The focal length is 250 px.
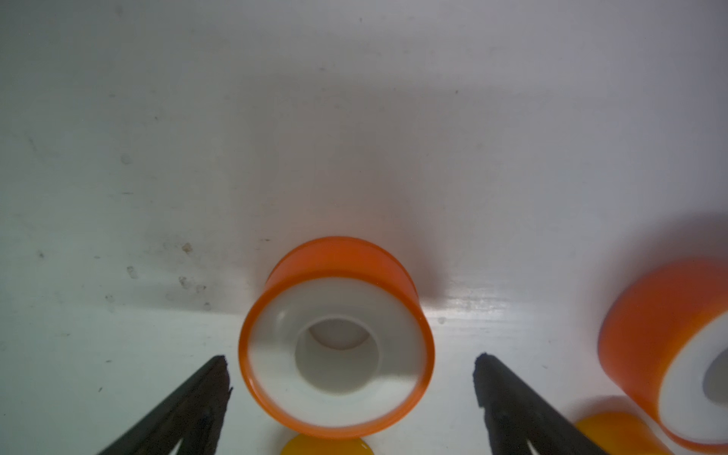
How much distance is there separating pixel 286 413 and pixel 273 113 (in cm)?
10.6

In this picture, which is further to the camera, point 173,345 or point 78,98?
point 173,345

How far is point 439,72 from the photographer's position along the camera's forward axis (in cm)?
8.8

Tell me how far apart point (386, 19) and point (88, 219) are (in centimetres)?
13.5

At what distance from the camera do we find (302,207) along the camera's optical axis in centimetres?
10.1

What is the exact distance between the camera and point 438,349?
0.12 m

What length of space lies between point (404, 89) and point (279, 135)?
47 mm

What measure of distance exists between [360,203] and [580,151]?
0.08 meters

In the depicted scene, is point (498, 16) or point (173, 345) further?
point (173, 345)

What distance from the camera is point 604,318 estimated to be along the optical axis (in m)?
0.12

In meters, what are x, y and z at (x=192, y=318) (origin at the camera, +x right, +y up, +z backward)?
(-0.076, -0.040, -0.115)

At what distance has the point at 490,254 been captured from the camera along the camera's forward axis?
10.6cm

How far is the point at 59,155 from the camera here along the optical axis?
0.10 metres

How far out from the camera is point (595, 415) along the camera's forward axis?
0.13 metres

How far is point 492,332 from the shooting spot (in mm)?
117

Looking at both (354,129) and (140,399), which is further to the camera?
(140,399)

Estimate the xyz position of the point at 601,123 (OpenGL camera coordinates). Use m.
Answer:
(0.086, 0.034, -0.091)

